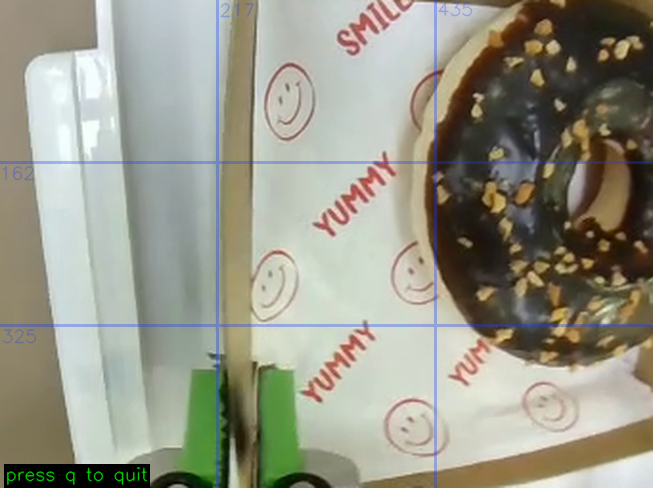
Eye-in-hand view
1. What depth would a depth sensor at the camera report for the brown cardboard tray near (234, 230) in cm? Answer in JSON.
{"result_cm": 15.6}
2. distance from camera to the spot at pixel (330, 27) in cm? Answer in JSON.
{"result_cm": 15.4}
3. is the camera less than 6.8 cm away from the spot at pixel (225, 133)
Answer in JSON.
{"result": false}
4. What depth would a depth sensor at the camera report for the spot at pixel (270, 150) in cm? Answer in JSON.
{"result_cm": 15.9}
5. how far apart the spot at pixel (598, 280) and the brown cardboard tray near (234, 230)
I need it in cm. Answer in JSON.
{"result_cm": 8.7}
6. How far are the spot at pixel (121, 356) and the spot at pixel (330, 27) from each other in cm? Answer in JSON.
{"result_cm": 9.0}
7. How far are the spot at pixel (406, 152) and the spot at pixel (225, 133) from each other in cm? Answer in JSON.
{"result_cm": 4.5}
